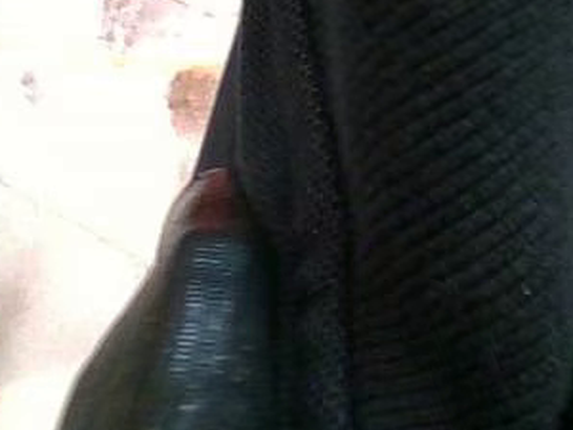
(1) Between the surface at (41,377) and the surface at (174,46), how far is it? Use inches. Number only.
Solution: 16
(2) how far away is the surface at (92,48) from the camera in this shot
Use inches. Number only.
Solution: 36
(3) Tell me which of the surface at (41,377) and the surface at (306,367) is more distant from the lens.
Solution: surface at (41,377)
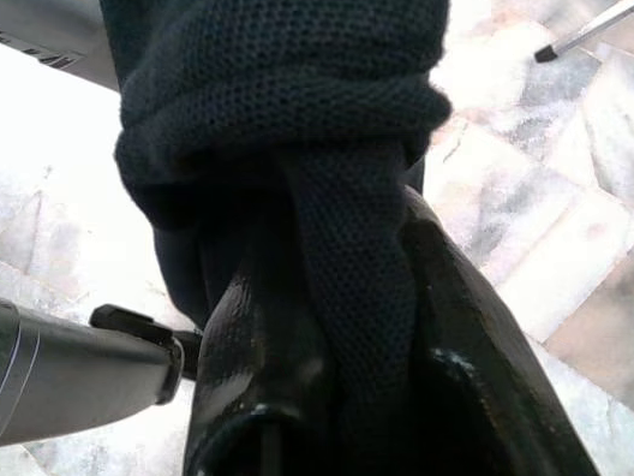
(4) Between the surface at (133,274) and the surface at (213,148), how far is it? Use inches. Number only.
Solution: 32
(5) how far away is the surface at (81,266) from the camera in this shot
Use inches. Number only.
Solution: 33
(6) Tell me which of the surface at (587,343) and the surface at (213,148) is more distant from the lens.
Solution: surface at (587,343)
